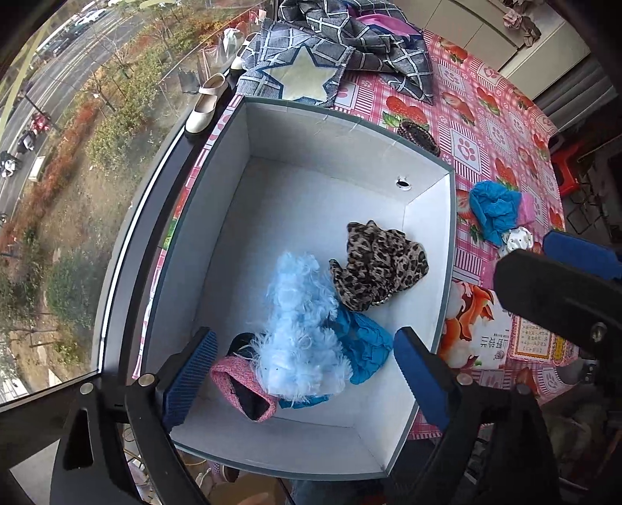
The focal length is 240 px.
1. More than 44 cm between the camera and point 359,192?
no
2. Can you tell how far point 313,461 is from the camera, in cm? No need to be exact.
15
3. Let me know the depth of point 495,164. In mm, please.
316
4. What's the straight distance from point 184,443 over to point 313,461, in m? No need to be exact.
0.10
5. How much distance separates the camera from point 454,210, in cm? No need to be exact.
18
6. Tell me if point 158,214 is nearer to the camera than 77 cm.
yes
